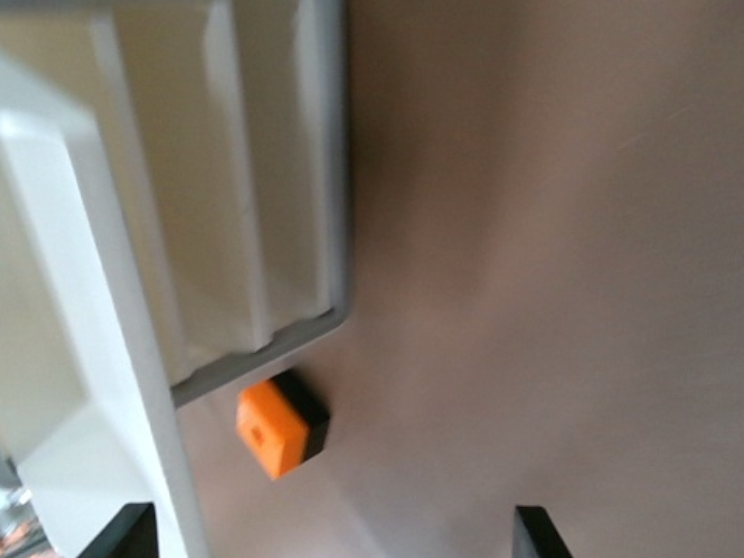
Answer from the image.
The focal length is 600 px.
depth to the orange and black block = 600 millimetres
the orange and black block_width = 89 millimetres
